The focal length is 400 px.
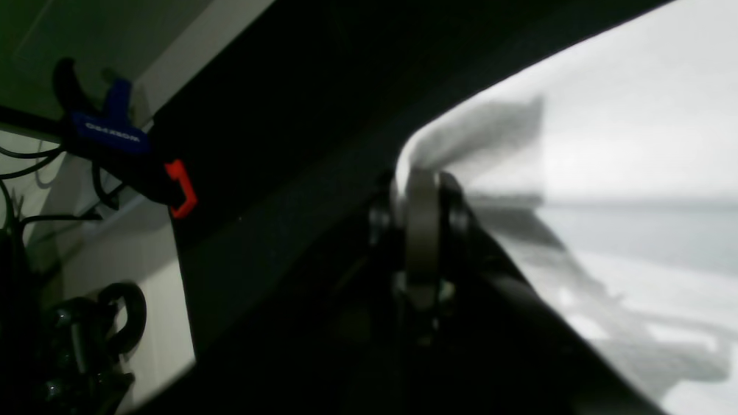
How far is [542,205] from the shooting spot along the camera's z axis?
177 mm

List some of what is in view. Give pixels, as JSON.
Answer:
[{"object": "t-shirt", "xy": [472, 130]}]

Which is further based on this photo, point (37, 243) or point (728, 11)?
point (37, 243)

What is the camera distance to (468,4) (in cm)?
24.2

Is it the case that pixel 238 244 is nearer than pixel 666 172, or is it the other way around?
pixel 666 172

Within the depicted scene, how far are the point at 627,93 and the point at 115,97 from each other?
0.42m

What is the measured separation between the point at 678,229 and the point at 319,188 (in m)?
0.22

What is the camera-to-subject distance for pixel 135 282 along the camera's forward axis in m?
0.42

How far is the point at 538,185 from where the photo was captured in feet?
0.58

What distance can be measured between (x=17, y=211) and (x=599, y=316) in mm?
743

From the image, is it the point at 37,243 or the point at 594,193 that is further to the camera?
the point at 37,243

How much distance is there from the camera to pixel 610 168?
162 mm

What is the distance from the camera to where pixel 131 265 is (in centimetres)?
42.8

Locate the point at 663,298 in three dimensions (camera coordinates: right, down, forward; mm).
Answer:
(120, 37, 148)

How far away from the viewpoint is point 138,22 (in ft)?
1.31

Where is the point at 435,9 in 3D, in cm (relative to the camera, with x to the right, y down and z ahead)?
(4.3, -12.4, 25.6)

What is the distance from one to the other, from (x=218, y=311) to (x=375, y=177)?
0.594 ft

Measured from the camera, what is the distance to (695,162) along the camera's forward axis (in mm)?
146
